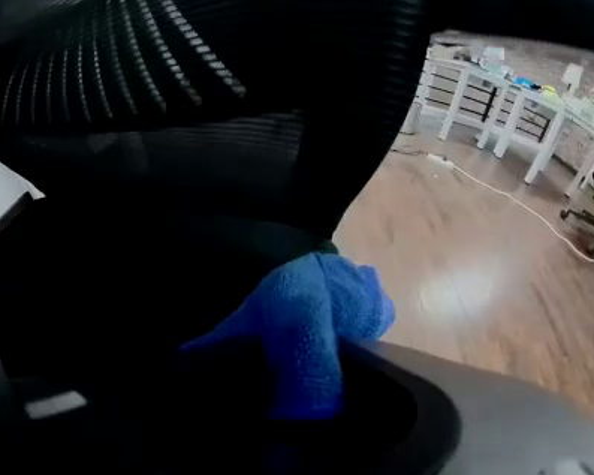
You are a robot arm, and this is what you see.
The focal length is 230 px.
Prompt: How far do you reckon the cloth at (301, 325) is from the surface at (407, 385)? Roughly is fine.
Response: 0.05m

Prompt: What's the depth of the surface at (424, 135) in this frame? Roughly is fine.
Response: 1.86m

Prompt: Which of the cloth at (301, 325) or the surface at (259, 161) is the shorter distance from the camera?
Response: the cloth at (301, 325)

